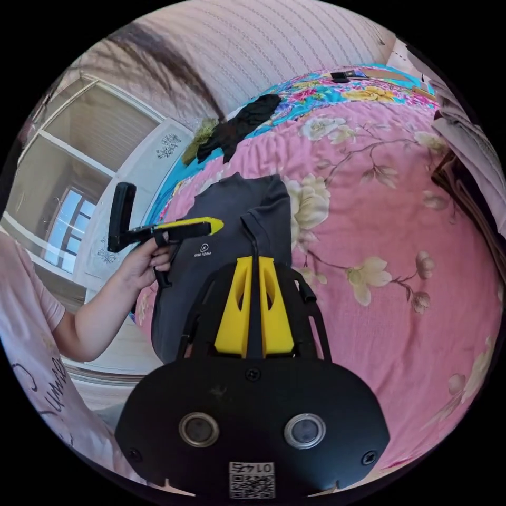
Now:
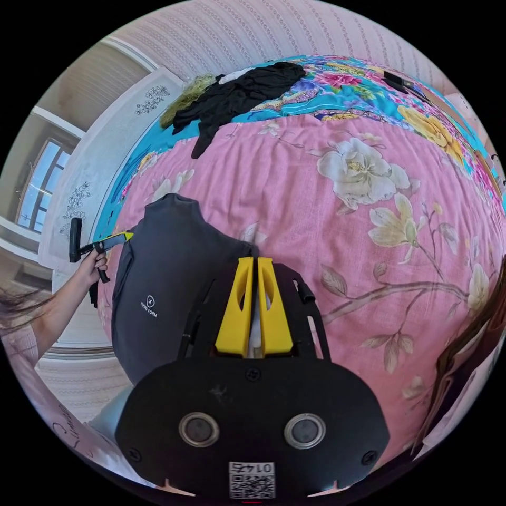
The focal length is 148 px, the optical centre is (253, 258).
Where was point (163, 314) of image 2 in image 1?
[218, 244]
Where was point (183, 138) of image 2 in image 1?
[211, 159]
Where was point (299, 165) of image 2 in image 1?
[290, 138]
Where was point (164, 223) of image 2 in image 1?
[214, 196]
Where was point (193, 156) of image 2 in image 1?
[224, 162]
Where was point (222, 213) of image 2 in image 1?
[255, 172]
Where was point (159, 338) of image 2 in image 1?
[213, 265]
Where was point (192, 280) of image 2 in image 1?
[242, 208]
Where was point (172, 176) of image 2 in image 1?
[212, 176]
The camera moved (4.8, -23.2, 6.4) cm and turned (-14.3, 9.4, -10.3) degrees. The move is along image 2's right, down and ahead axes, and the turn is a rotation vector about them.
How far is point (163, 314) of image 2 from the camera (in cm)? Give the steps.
Match in image 1: (218, 244)
Lens distortion: too large to triangulate
Depth by eye ≈ 23.3 cm
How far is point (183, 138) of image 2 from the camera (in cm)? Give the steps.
Match in image 1: (211, 159)
Lens distortion: too large to triangulate
Depth by eye ≈ 37.7 cm
